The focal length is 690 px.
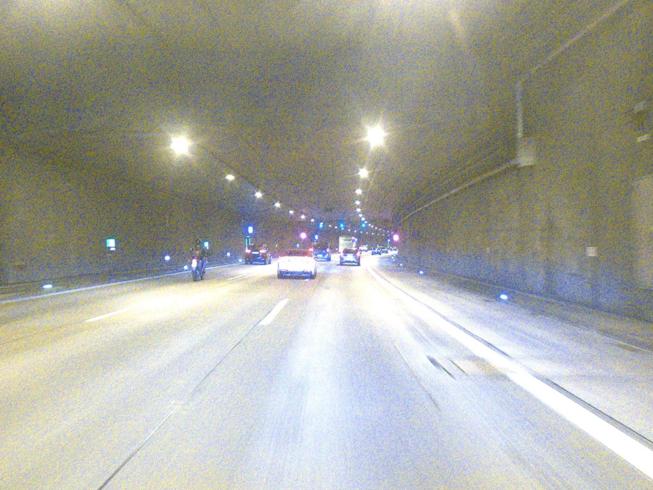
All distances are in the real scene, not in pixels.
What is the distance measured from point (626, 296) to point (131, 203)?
26.1 metres

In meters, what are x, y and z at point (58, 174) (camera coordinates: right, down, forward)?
(-9.89, -2.47, 25.73)

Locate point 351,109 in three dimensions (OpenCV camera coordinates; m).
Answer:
(0.78, -4.00, 21.41)

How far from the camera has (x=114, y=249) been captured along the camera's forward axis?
1235 inches

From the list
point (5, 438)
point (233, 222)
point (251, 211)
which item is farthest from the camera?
point (251, 211)

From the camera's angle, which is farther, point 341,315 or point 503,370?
point 341,315

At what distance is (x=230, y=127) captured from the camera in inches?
845

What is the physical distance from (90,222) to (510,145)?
17.3 metres

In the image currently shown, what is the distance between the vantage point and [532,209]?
2054cm

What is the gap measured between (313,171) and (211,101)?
42.8 ft

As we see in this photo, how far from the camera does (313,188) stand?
43.7 meters

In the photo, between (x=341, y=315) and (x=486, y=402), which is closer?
(x=486, y=402)

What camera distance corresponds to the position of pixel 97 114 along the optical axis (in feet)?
70.5

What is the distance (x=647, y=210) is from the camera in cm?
1291

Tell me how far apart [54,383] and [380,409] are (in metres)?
3.69

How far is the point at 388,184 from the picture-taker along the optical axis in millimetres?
41545

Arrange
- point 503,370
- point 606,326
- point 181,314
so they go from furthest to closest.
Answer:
point 181,314 > point 606,326 > point 503,370

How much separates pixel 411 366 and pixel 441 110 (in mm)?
13841

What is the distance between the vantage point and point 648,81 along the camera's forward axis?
42.1 feet

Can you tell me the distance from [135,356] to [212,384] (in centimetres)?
224

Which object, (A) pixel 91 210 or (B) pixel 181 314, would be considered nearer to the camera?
(B) pixel 181 314

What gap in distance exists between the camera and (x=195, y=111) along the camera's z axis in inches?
846

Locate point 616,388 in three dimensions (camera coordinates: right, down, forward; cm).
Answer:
(322, 151, 753)
